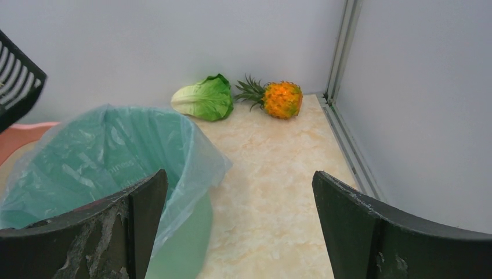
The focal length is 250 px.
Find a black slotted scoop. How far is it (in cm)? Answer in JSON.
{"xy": [22, 78], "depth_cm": 25.9}
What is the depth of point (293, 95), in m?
0.659
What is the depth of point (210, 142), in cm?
39.3
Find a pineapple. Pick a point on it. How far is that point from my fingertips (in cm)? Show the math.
Where the fingertips would meet: at (239, 175), depth ≈ 14.9 cm
Pineapple: at (277, 96), depth ≈ 66.2 cm
Forward = object depth − fingertip depth = 66.2 − 14.9 = 51.3 cm
Right of the fingertips ≈ 8.7 cm
Down from the fingertips ≈ -13.9 cm
Total distance = √(forward² + right² + down²) = √(51.3² + 8.7² + (-13.9)²) = 53.9 cm
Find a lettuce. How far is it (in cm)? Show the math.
Location: (202, 100)
Edge pixels: (197, 82), (206, 120)
Size in pixels = √((206 − 197)² + (120 − 82)²) = 39 px
Actual size ≈ 10.7 cm
Distance = focal length × actual size / size in pixels = 250 × 10.7 / 39 = 68.6 cm
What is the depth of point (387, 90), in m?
0.550
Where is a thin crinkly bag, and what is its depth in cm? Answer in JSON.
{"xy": [98, 152], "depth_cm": 39.5}
